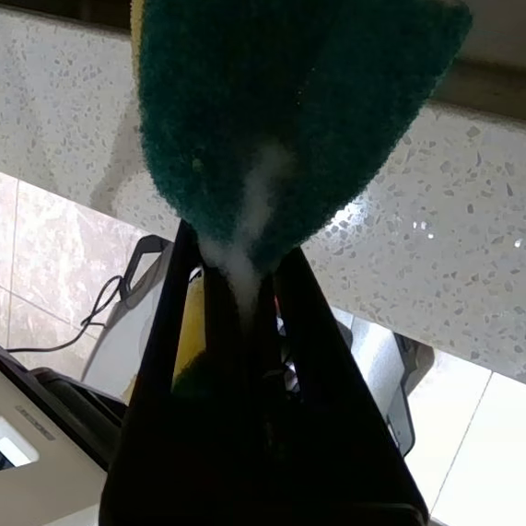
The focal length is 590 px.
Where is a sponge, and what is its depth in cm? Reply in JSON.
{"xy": [295, 51], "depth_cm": 8.9}
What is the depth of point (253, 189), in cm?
9.3
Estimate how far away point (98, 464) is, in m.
0.474
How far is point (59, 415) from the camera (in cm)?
49.3
